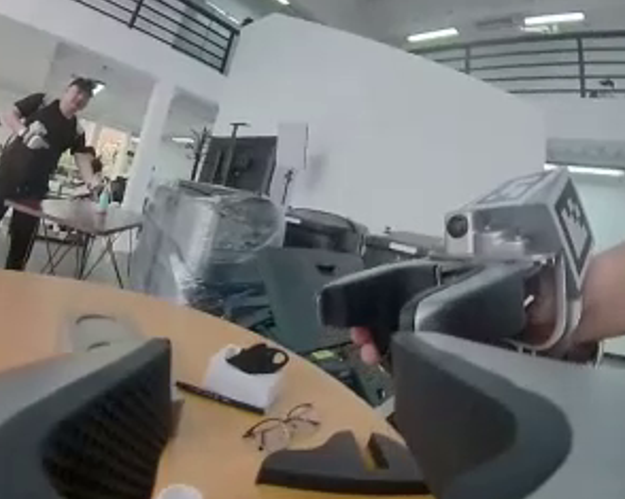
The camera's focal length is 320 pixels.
**Question:** What's the camera depth reading for point x=273, y=69, in m? No need to be exact.
**Answer:** It's about 4.7 metres away.

**Question:** What's the camera depth reading for point x=328, y=136, in m? No need to be exact.
**Answer:** It's about 4.0 metres away.

**Question:** What's the camera depth reading for point x=366, y=3, in m? No need to be exact.
**Answer:** It's about 7.7 metres away.

**Question:** What's the camera depth reading for point x=162, y=75, in m? No need to be exact.
**Answer:** It's about 4.7 metres away.

**Question:** What's the camera depth reading for point x=179, y=39, in m? No need to be exact.
**Answer:** It's about 5.0 metres away.

**Question:** What's the camera depth reading for point x=349, y=245, in m? No need to be exact.
**Answer:** It's about 2.7 metres away.

**Question:** In this image, is point x=177, y=330 over 2 metres away from the camera? Reply YES or NO.
**Answer:** NO

